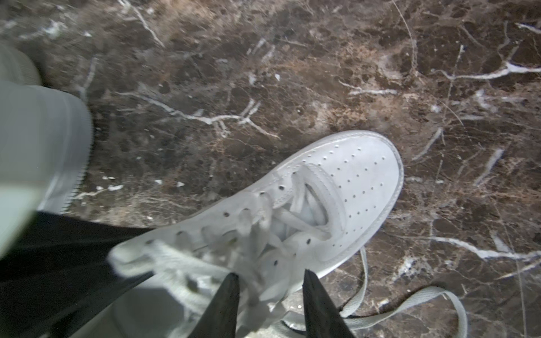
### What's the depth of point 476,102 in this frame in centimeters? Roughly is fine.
19 centimeters

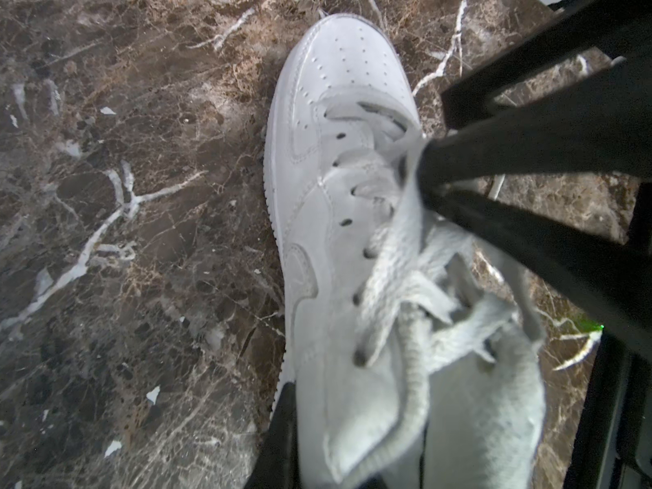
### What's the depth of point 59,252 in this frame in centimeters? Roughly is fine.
15 centimeters

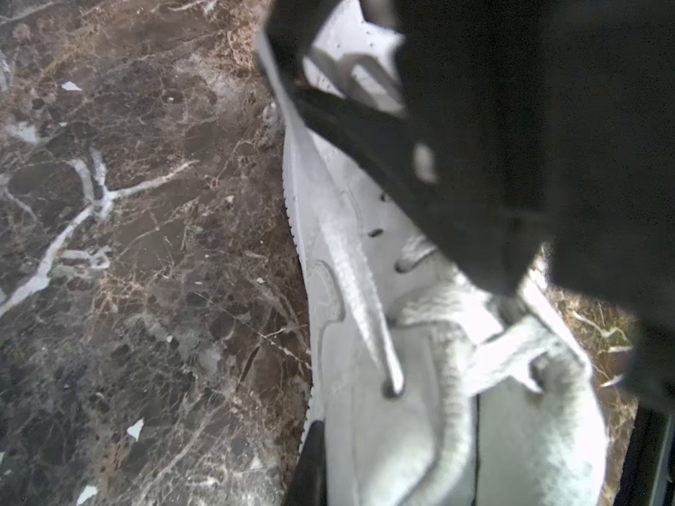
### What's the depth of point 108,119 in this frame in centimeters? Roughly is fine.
17 centimeters

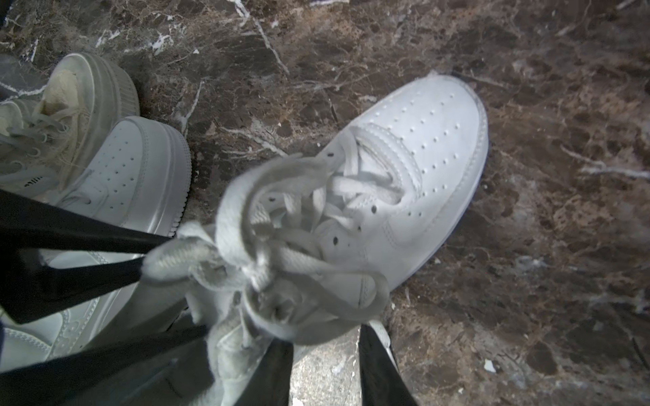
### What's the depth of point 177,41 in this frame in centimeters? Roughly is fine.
28 centimeters

